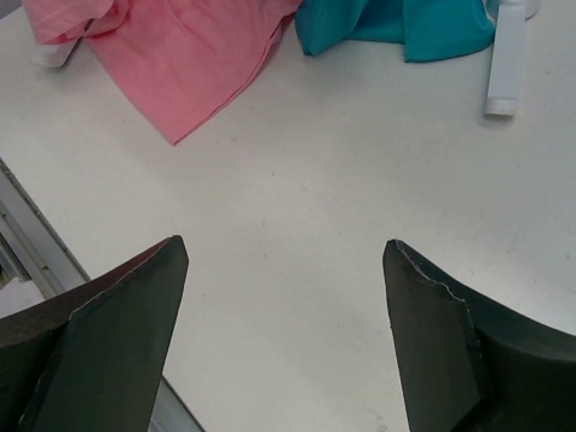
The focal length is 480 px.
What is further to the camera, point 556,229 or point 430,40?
point 430,40

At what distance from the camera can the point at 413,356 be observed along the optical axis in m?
0.115

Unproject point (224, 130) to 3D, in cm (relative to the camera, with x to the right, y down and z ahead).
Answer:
(-7.1, -9.6, 52.9)

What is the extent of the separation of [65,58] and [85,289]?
60.9 cm

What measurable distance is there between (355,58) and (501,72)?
0.532ft

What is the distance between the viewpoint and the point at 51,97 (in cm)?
60.3

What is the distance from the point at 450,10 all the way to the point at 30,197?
0.508m

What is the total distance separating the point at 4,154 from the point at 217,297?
1.108ft

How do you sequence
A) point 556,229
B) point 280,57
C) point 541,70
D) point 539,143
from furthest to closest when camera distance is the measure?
point 280,57 > point 541,70 > point 539,143 > point 556,229

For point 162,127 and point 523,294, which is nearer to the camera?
point 523,294

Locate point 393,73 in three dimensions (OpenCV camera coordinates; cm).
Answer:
(12.0, -16.1, 52.4)

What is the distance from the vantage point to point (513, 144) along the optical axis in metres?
0.457

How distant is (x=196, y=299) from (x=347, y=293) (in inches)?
5.45

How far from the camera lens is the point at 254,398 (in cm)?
39.2

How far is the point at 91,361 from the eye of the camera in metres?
0.086

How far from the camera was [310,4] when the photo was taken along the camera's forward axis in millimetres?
511

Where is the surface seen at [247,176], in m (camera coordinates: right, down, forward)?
(-0.042, -0.042, 0.495)

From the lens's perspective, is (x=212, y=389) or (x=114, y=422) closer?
(x=114, y=422)

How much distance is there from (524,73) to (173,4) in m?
0.444

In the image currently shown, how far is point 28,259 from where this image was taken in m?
0.503

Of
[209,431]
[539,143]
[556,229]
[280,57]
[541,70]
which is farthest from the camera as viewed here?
[280,57]

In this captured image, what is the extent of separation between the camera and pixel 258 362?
40.4cm

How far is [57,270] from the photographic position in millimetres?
489
